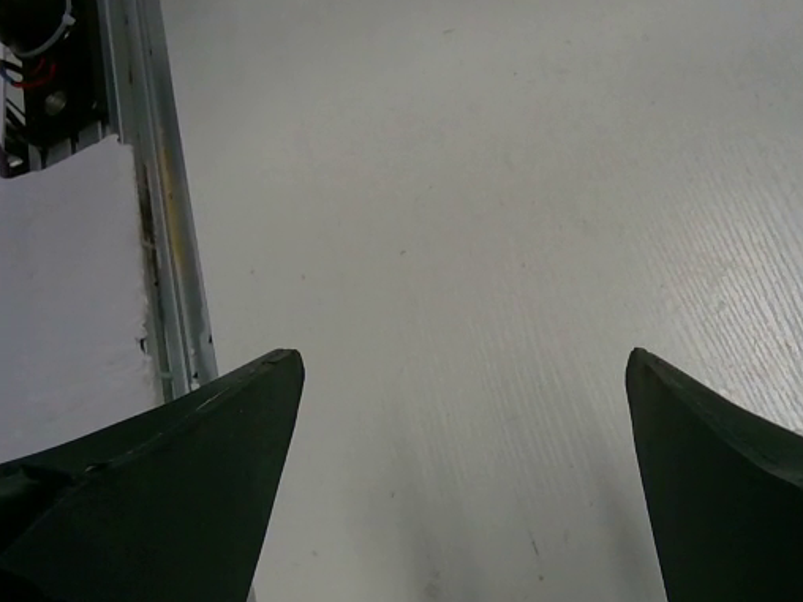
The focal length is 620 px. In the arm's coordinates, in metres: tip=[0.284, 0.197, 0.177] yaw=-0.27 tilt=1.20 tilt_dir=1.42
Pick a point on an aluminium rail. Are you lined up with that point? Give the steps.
Aluminium rail: at (158, 226)
Going straight down, the gripper lands at: (571, 429)
Error right in the image ≈ -0.277 m
Error up in the image ≈ 0.139 m
Image right, in the arm's axes = (cos(yaw), sin(yaw)) = (cos(-0.27), sin(-0.27)) = (0.964, -0.267)
Image up, in the arm's axes = (-sin(yaw), cos(yaw)) = (0.267, 0.964)
Move = error right × image right + error up × image up = -0.277 × (0.964, -0.267) + 0.139 × (0.267, 0.964) = (-0.230, 0.208) m
New position = tip + move = (0.284, 0.197) + (-0.230, 0.208) = (0.054, 0.405) m
Length of the move = √((-0.230)² + 0.208²) = 0.310 m
Lined up (within 0.02 m)? 0.310 ≥ 0.02, so no
